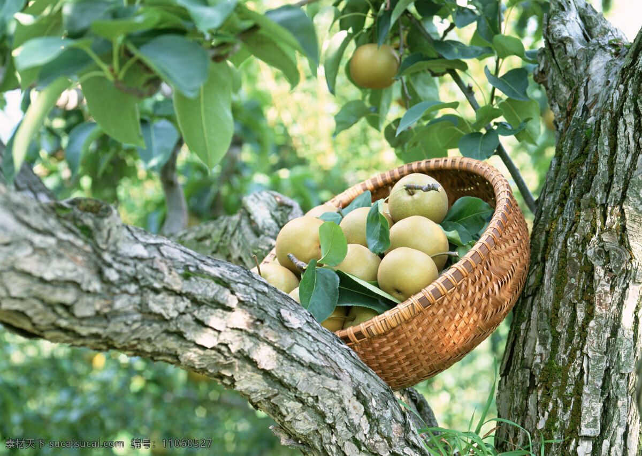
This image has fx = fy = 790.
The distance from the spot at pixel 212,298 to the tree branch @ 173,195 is 940 millimeters.
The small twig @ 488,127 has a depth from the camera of 1234 millimeters.
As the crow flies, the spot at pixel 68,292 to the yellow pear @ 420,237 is 476 millimeters.
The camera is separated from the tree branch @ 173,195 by 1725 millimeters.
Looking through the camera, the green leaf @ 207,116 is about 858 millimeters away.
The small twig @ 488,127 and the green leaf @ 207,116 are 540 millimeters apart.
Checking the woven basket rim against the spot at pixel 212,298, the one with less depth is the spot at pixel 212,298.
